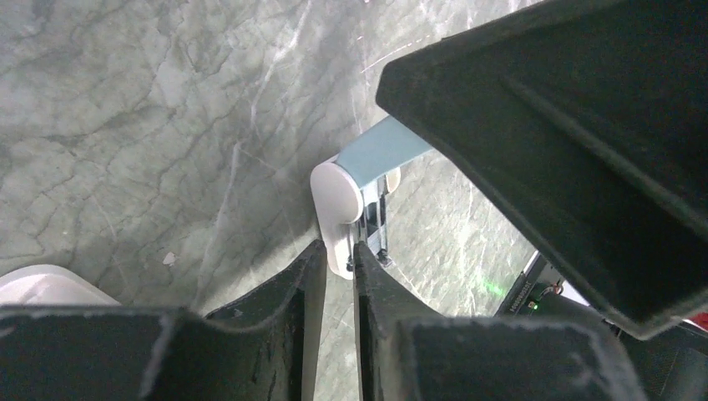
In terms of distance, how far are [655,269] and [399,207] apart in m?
0.136

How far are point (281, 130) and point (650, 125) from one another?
0.370 ft

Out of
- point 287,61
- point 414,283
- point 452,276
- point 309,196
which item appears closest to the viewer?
point 287,61

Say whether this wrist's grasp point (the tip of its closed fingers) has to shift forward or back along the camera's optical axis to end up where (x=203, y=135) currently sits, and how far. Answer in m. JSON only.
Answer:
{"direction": "back", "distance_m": 0.028}

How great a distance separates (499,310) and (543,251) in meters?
0.276

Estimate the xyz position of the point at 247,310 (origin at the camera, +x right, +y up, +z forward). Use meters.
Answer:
(-0.022, -0.022, 0.074)

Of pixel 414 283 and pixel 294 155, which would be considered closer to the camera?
pixel 294 155

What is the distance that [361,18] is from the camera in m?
0.150

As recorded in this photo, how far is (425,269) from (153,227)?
0.162 metres

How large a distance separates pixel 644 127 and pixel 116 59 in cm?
12.7

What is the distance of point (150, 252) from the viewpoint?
0.395 ft

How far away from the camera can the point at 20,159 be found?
3.69 inches

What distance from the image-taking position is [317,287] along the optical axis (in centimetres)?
12.2

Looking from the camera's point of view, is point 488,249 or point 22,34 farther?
point 488,249

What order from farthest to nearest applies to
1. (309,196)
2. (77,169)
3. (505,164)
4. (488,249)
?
(488,249) → (309,196) → (77,169) → (505,164)

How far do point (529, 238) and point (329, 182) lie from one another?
7.6 centimetres

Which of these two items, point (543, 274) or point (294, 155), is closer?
point (294, 155)

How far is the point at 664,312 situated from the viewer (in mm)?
62

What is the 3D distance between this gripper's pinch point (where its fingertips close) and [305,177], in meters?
0.032

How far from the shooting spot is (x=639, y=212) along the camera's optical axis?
6.5cm

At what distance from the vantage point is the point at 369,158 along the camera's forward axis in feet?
0.398

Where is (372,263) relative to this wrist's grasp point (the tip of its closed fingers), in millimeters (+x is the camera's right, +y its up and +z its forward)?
(12, -1, -39)

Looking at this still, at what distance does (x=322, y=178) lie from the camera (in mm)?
137

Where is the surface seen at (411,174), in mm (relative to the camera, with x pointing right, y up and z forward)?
(32, 16, 197)

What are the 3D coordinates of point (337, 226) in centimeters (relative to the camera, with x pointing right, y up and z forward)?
(-0.6, -1.0, 14.9)

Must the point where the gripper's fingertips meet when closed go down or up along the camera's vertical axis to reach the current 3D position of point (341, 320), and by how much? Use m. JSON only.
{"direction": "down", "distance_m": 0.045}

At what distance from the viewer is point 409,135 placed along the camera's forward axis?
4.34 inches
